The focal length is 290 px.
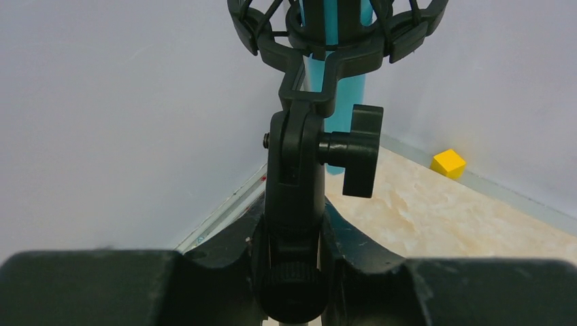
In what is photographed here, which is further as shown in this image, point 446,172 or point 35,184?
point 446,172

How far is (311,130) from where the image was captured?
9.0cm

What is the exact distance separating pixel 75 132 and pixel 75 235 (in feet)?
0.326

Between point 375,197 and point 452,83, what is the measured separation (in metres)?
0.140

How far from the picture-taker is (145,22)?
0.739 ft

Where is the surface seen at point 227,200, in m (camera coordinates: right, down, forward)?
(-0.087, 0.049, 0.390)

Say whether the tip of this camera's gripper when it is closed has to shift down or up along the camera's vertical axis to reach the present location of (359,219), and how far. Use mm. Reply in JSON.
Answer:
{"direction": "down", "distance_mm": 40}

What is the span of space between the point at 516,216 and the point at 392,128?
162 millimetres

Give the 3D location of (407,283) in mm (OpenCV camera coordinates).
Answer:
(14, 14, 35)

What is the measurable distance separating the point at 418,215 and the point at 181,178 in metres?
0.257

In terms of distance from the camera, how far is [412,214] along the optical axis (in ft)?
1.001

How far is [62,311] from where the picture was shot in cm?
3.0

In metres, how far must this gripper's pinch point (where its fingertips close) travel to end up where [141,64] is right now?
0.181

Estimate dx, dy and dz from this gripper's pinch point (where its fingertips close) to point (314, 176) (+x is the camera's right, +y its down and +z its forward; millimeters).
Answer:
(6, -15, -57)

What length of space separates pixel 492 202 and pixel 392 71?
0.174 meters

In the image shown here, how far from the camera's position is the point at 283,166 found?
0.299 feet

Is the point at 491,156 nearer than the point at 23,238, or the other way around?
the point at 23,238

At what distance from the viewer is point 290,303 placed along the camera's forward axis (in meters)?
0.092

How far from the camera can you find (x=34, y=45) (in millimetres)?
183

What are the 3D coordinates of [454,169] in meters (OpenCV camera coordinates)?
(0.178, 0.007, 0.324)

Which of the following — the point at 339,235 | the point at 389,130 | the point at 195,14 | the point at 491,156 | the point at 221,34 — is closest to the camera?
the point at 339,235

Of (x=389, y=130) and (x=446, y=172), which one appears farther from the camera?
(x=389, y=130)

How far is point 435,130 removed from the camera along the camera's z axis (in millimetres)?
340

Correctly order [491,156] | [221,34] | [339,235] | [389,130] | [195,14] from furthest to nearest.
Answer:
[389,130] > [491,156] > [221,34] > [195,14] > [339,235]

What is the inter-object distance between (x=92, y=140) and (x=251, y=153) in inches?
7.47

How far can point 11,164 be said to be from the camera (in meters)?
0.202

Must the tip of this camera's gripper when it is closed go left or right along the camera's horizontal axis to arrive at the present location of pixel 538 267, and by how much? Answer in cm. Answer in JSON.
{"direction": "right", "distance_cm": 2.7}
